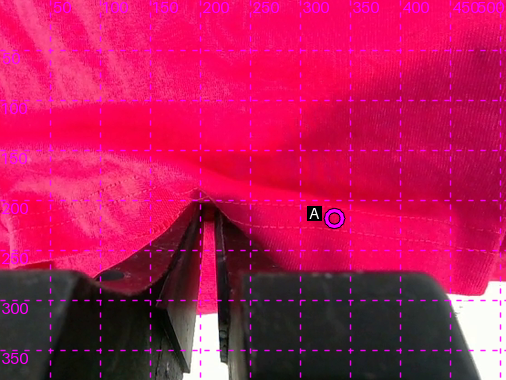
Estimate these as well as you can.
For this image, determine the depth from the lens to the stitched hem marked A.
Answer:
0.128 m.
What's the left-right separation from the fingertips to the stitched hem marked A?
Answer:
Right by 0.046 m.
